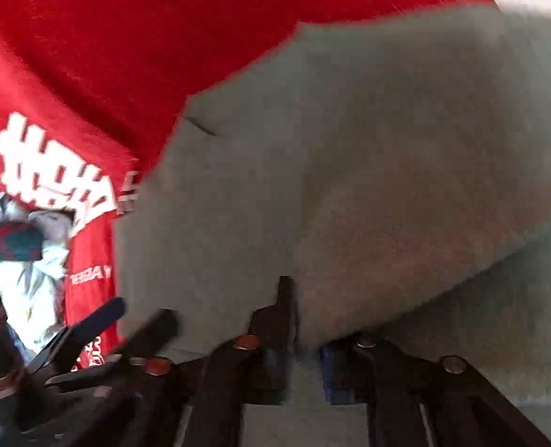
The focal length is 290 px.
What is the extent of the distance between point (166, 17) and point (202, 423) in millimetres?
243

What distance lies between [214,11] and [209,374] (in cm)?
22.3

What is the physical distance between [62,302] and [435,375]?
0.979 m

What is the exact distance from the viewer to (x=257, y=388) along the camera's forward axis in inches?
2.80

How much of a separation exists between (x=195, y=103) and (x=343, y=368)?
0.254 meters

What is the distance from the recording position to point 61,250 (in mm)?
620

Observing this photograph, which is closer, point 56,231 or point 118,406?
point 118,406

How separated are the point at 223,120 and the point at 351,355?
218 mm

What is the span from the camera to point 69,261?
62.7 centimetres

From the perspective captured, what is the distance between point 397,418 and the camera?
1.98 inches

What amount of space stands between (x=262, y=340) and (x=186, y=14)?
22.0 centimetres

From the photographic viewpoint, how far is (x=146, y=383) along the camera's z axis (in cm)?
6.4

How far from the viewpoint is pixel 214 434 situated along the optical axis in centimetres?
4.9

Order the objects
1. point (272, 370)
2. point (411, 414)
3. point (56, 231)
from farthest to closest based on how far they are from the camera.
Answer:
point (56, 231), point (272, 370), point (411, 414)

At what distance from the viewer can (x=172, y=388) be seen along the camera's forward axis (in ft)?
0.220

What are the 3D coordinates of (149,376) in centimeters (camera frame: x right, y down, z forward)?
(-3.6, 4.2, 6.7)

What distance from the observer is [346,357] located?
0.082m

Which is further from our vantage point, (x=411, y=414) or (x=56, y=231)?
(x=56, y=231)

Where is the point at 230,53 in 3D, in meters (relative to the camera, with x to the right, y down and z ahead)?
(-0.040, -0.138, 0.208)

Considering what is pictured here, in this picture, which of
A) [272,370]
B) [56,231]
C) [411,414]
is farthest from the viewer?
[56,231]

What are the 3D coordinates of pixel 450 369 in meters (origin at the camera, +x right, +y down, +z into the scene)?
(0.047, 0.042, 0.063)

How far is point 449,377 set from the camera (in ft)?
0.197
